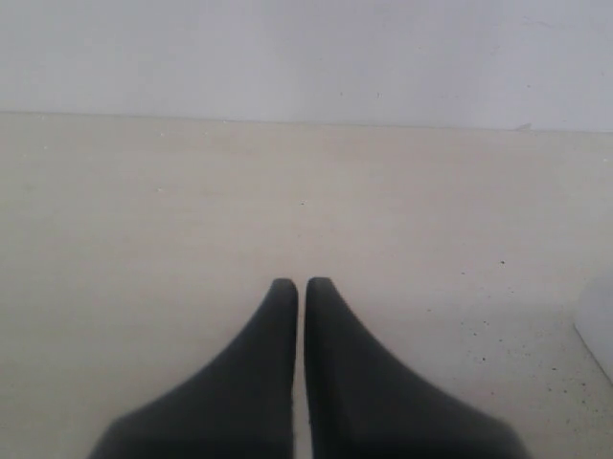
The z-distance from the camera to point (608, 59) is 57.8 centimeters.
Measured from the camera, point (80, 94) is 65.8 centimeters away.
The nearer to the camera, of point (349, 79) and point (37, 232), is point (37, 232).
